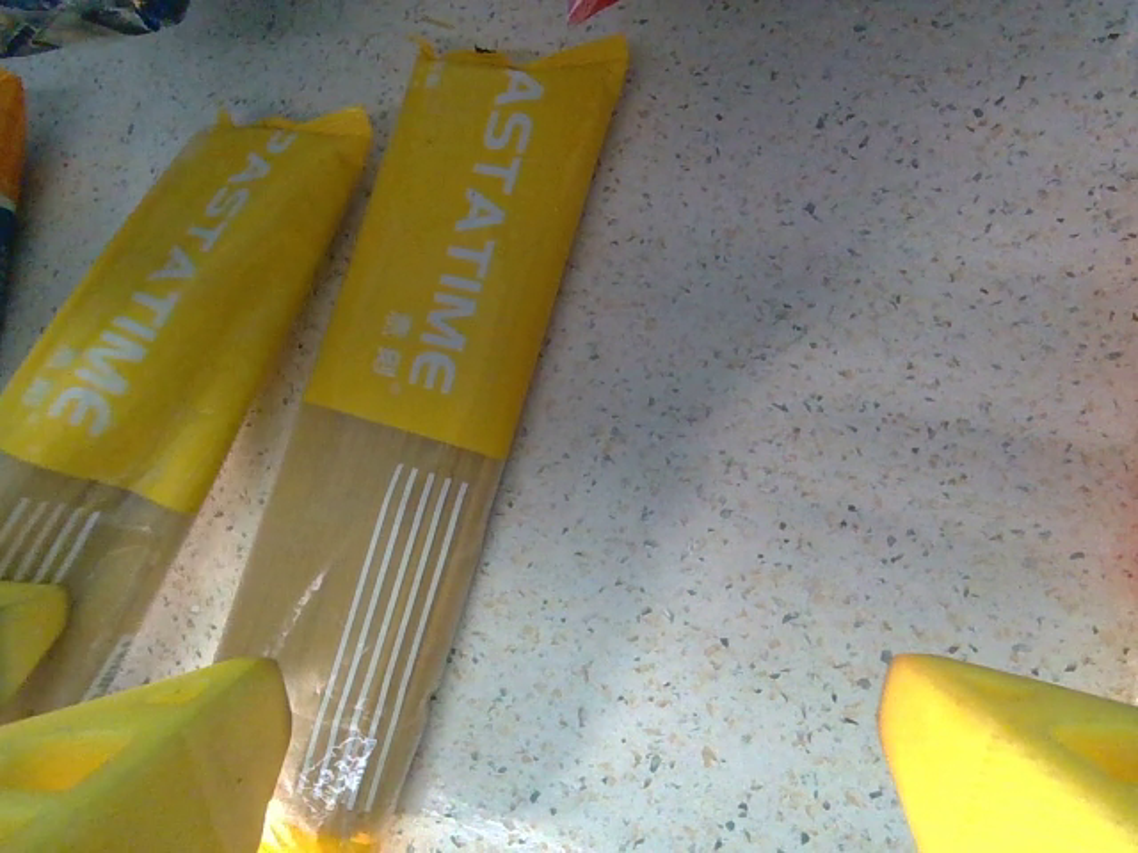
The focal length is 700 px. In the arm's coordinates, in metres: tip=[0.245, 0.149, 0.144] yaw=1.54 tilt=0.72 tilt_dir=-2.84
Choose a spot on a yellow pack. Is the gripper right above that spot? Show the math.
Yellow pack: at (125, 407)
Where the gripper would land: (697, 631)
Gap right in the picture ≈ -0.184 m
Gap up in the picture ≈ 0.074 m
Picture right, in the arm's axes = (cos(yaw), sin(yaw)) = (cos(1.54), sin(1.54)) = (0.031, 1.000)
Picture up, in the arm's axes = (-sin(yaw), cos(yaw)) = (-1.000, 0.031)
Move = gap right × picture right + gap up × picture up = -0.184 × (0.031, 1.000) + 0.074 × (-1.000, 0.031) = (-0.080, -0.182) m
Goal = tip + move = (0.245, 0.149) + (-0.080, -0.182) = (0.165, -0.033) m
Length of the move = √((-0.080)² + (-0.182)²) = 0.199 m
Lined up (within 0.02 m)? 0.199 ≥ 0.02, so no
